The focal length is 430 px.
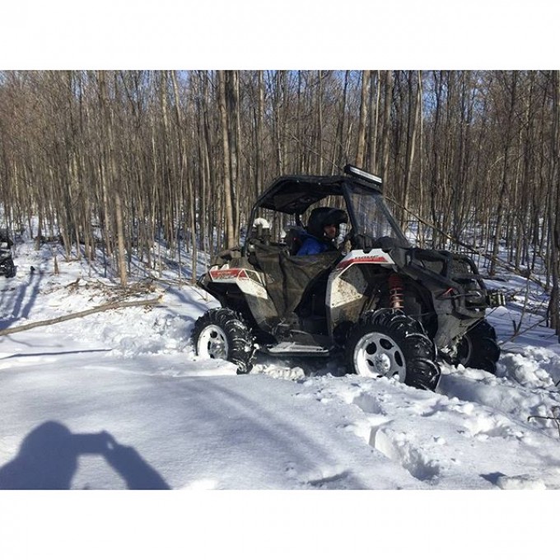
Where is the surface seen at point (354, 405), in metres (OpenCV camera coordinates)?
(0.57, 0.96, 3.30)

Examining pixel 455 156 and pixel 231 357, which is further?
pixel 455 156

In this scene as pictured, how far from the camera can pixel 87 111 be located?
14398 millimetres

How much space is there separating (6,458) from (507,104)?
14.4m

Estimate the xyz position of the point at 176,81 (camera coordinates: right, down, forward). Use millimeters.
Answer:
(-3710, -7139, 15469)

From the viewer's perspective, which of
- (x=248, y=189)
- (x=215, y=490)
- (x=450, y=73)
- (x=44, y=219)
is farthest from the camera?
(x=44, y=219)

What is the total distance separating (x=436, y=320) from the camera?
4262mm

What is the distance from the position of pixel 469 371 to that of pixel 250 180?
1687cm

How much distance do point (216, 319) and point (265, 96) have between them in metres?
13.2

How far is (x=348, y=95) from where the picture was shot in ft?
54.3

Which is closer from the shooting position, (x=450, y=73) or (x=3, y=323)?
(x=3, y=323)

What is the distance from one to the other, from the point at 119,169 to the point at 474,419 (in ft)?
41.4

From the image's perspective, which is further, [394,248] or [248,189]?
[248,189]

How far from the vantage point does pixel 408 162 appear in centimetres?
1145

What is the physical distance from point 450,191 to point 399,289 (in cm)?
1395

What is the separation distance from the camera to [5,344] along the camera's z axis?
20.9 ft

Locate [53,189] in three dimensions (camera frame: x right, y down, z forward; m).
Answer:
(-9.99, -4.01, 18.97)

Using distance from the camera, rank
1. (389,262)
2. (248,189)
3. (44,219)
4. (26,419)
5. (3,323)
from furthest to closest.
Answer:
1. (44,219)
2. (248,189)
3. (3,323)
4. (389,262)
5. (26,419)

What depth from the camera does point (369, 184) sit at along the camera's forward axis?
492 centimetres

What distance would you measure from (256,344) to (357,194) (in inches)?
90.6

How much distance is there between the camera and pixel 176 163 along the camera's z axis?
21062 mm

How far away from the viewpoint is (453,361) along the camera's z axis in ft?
15.4

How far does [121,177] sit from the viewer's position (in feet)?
45.7
